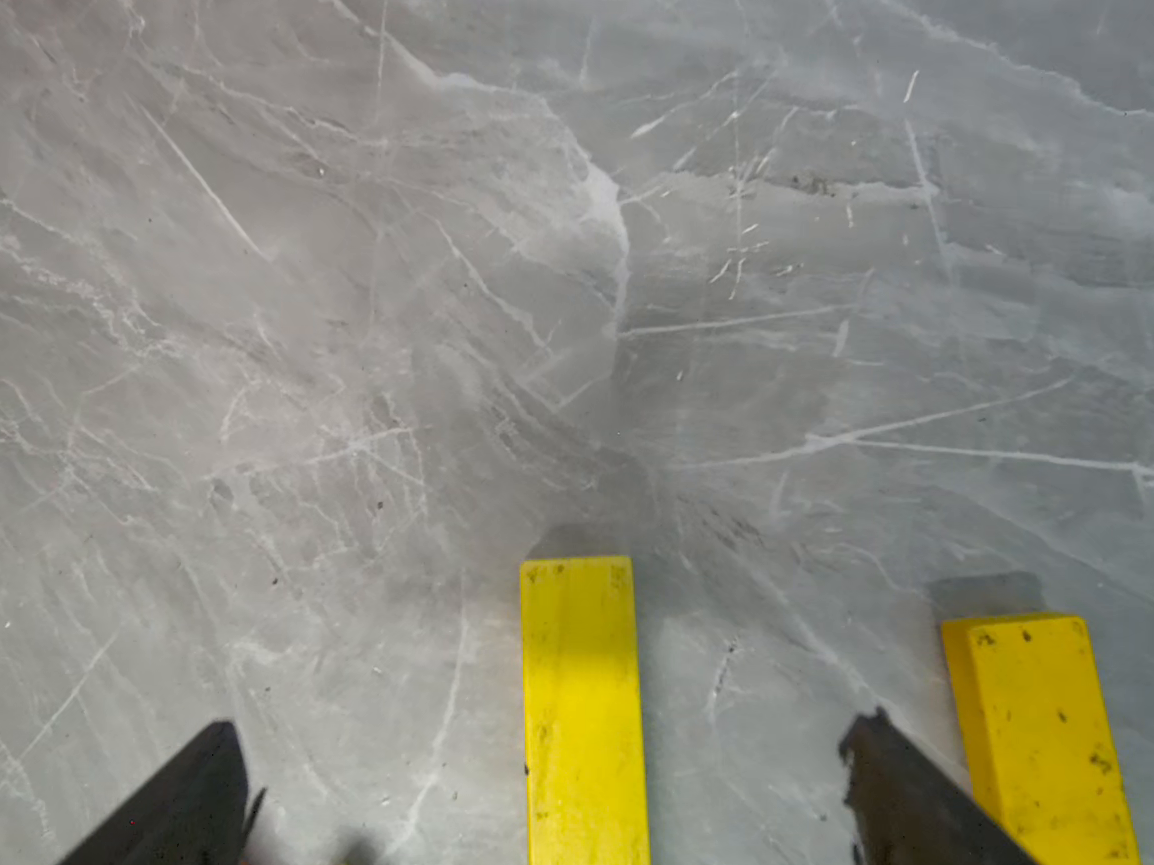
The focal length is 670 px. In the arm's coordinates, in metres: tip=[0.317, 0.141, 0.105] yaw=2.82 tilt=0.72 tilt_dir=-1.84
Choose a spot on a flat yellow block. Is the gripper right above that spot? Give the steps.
Flat yellow block: at (585, 766)
Going straight down, the gripper lands at: (565, 675)
Error right in the image ≈ 0.005 m
Error up in the image ≈ -0.019 m
Image right, in the arm's axes = (cos(yaw), sin(yaw)) = (cos(2.82), sin(2.82)) = (-0.949, 0.316)
Image up, in the arm's axes = (-sin(yaw), cos(yaw)) = (-0.316, -0.949)
Move = error right × image right + error up × image up = 0.005 × (-0.949, 0.316) + (-0.019) × (-0.316, -0.949) = (0.001, 0.020) m
Target = tip + move = (0.317, 0.141) + (0.001, 0.020) = (0.318, 0.161) m
Distance to move = √(0.001² + 0.020²) = 0.02002 m
Lined up (within 0.02 m)? 0.02002 ≥ 0.02, so no
